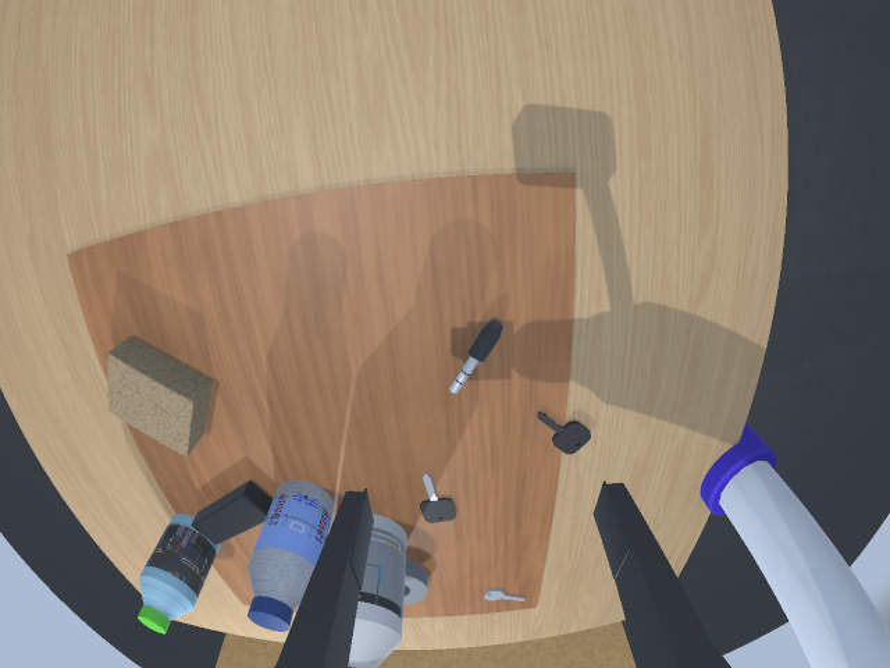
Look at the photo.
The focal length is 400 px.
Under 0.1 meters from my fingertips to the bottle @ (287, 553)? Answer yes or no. No.
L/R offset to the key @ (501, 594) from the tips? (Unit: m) Estimate: 0.047 meters to the right.
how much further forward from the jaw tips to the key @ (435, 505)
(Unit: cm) Around 13.4 centimeters to go.
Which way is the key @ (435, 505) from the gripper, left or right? Left, that's it.
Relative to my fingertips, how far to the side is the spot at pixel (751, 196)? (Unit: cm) Should be 20.4 centimeters to the right.
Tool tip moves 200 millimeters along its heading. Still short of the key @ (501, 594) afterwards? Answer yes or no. No.
